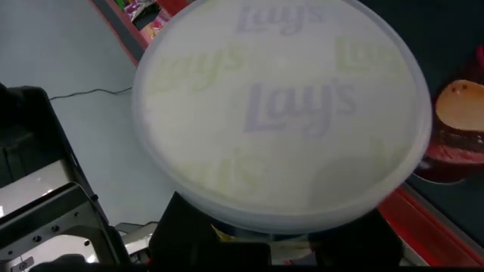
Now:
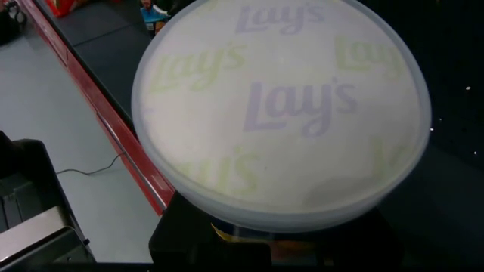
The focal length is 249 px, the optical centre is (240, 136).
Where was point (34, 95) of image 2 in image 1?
[59, 21]
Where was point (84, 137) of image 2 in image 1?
[109, 61]
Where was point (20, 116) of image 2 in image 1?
[49, 41]
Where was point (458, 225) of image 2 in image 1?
[434, 25]
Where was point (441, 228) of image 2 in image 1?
[418, 27]
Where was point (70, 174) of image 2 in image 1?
[99, 93]
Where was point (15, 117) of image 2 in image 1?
[45, 41]
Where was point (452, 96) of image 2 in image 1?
out of view
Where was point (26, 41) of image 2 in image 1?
out of view
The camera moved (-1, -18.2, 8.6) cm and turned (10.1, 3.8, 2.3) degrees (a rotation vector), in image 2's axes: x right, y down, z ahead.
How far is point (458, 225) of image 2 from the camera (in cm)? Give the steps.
In image 1: (434, 25)
Lens distortion: small
Corrected for the turn = (434, 25) rotated by (-10.1, -3.8, -2.3) degrees = (395, 72)
Shift in y = 72 − 225 = -153 px
Pixels from centre = 72 − 136 = -64 px
Depth = (focal length × move down − pixels from centre × move ahead) ÷ shift = (249 × (-18.2) − (-64) × 8.6) ÷ (-153) = (-4531.8 − (-550.4)) ÷ (-153) = -3981.4 ÷ (-153) = 26.0 cm
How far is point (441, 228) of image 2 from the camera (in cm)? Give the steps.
In image 1: (418, 27)
Lens distortion: small
Corrected for the turn = (418, 27) rotated by (-10.1, -3.8, -2.3) degrees = (382, 73)
Shift in y = 73 − 228 = -155 px
Pixels from centre = 73 − 136 = -63 px
Depth = (focal length × move down − pixels from centre × move ahead) ÷ shift = (249 × (-18.2) − (-63) × 8.6) ÷ (-155) = (-4531.8 − (-541.8)) ÷ (-155) = -3990 ÷ (-155) = 25.7 cm
